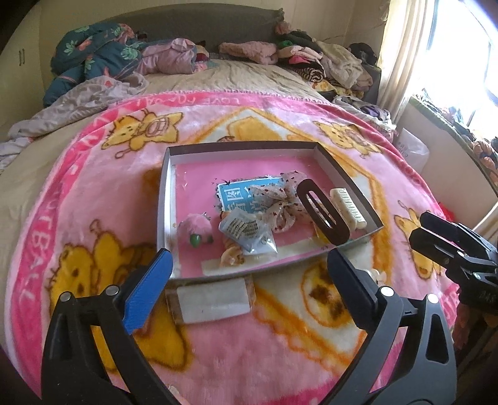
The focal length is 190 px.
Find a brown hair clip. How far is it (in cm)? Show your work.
Pixel: (324, 215)
Opposite edges: (312, 220), (333, 204)
Size in pixels = sqrt((333 - 312)**2 + (220 - 204)**2) = 26 px
Physical size ~ 3.3 cm
Distance = focal length * physical size / size in pixels = 190 * 3.3 / 26 = 24.1 cm
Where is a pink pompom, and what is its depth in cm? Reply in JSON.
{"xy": [198, 229], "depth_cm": 20.6}
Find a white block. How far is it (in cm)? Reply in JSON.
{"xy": [212, 299], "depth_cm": 16.9}
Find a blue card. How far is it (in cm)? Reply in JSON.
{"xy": [233, 196], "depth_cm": 28.5}
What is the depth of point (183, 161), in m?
0.32
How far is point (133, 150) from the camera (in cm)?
33.5
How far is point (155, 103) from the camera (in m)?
0.48
